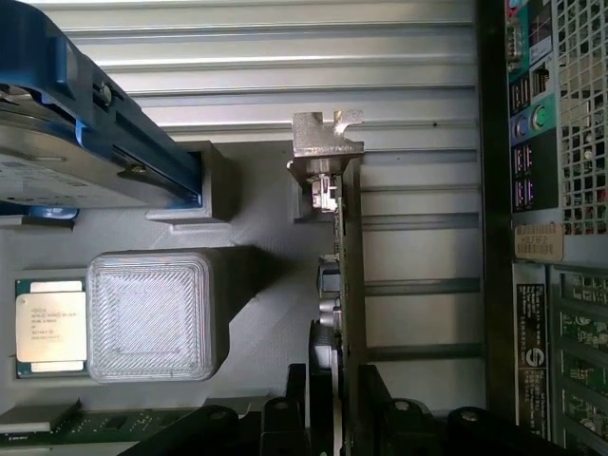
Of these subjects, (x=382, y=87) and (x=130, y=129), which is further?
(x=382, y=87)

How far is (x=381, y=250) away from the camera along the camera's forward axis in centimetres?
22.3

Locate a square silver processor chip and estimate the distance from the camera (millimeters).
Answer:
[49, 324], 198 millimeters

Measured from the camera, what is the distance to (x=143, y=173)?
131 millimetres

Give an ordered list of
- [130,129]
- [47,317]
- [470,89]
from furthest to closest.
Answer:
[470,89], [47,317], [130,129]

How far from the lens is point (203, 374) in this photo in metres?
0.079

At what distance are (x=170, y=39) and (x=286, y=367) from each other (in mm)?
210

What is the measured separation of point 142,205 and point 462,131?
0.628ft

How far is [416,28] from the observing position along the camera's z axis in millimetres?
227

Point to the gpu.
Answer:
[351,275]

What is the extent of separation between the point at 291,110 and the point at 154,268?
0.170 meters

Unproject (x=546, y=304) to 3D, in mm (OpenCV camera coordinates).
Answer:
(133, 39, 202)

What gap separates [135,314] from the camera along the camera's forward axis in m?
0.078

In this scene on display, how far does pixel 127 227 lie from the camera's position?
0.217 m

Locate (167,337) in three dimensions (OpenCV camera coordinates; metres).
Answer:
(-0.028, 0.022, 0.078)

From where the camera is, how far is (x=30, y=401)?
0.680 ft

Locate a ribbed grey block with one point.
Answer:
(157, 314)

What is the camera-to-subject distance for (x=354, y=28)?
22.7 cm

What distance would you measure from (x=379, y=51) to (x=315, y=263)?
0.441ft

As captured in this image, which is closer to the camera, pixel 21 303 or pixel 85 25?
pixel 21 303
